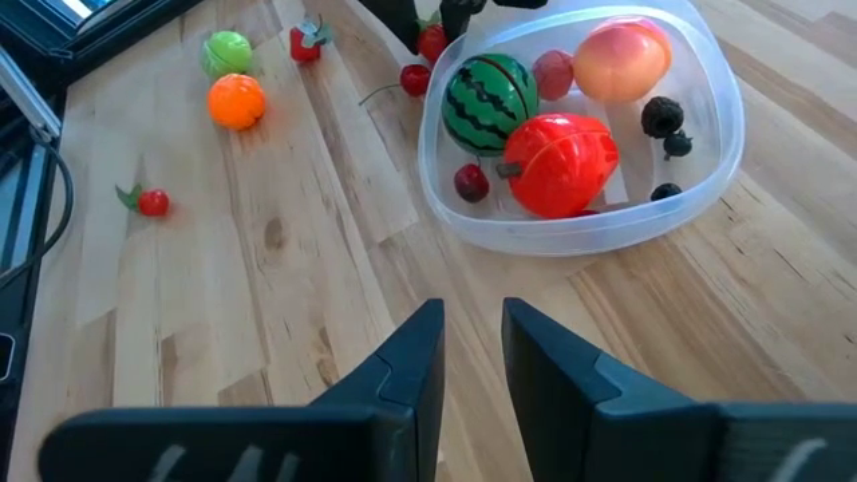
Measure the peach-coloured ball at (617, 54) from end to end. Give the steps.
True size ~ 4.9 cm
Endpoints: (595, 30), (649, 90)
Apparent size = sqrt((649 - 595)**2 + (90 - 30)**2) = 81 px
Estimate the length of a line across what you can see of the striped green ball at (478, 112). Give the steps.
True size ~ 6.2 cm
Endpoints: (455, 139), (520, 64)
Apparent size = sqrt((520 - 455)**2 + (139 - 64)**2) = 99 px
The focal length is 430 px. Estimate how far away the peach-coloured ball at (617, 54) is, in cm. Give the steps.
Depth = focal length * true size / apparent size = 430 * 4.9 / 81 = 26.0 cm
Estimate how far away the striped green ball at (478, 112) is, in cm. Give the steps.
Depth = focal length * true size / apparent size = 430 * 6.2 / 99 = 26.9 cm
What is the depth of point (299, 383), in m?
0.28
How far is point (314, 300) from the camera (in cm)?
30.5
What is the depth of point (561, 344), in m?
0.08
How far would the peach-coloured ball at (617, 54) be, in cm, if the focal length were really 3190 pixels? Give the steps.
Depth = focal length * true size / apparent size = 3190 * 4.9 / 81 = 193.0 cm
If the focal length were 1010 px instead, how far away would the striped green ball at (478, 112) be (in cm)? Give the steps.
Depth = focal length * true size / apparent size = 1010 * 6.2 / 99 = 63.3 cm
